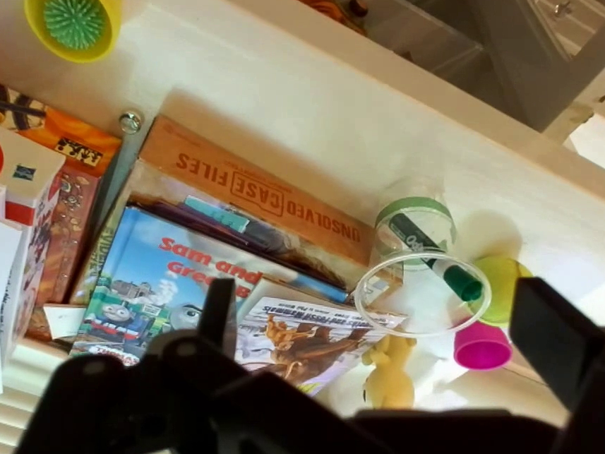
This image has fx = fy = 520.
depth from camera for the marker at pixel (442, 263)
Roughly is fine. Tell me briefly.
Depth: 386 mm.
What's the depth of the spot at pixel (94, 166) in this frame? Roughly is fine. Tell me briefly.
Somewhere near 391 mm.
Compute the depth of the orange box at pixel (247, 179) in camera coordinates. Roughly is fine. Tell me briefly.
It's about 416 mm away.
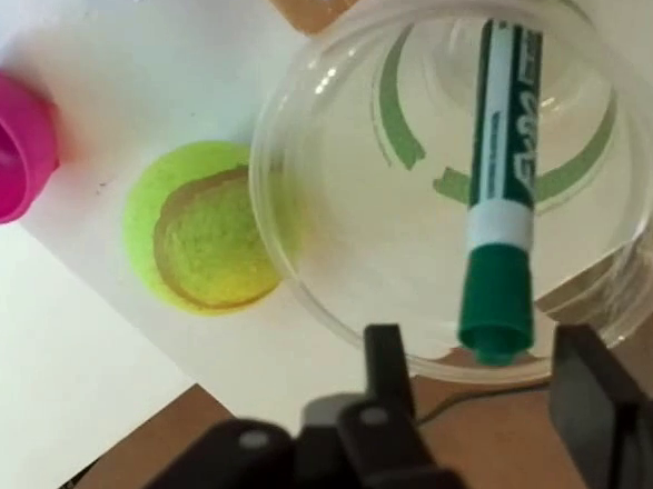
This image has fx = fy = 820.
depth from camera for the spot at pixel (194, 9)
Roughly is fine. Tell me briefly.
Depth: 283 mm.
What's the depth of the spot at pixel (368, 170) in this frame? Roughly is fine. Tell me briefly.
Somewhere near 287 mm.
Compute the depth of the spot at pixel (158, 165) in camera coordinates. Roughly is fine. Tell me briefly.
It's about 279 mm away.
